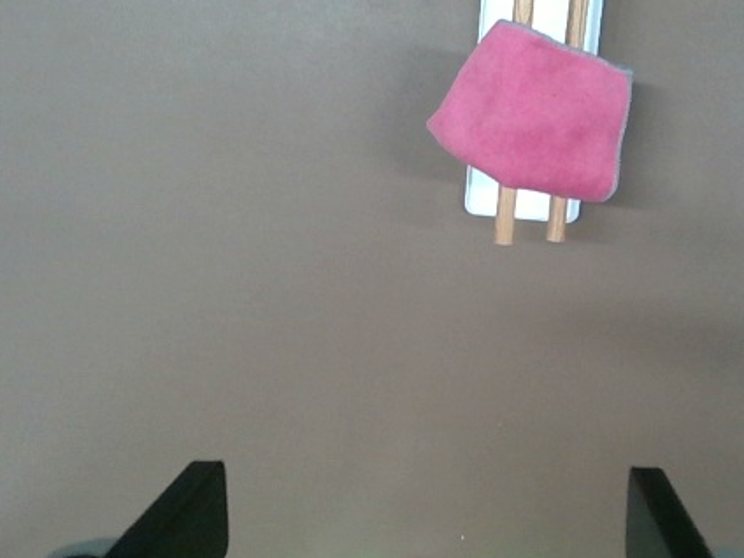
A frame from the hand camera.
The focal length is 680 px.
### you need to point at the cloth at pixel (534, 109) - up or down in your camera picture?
Up.

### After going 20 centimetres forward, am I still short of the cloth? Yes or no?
Yes.

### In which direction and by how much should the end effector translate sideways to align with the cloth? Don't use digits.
Five centimetres right.

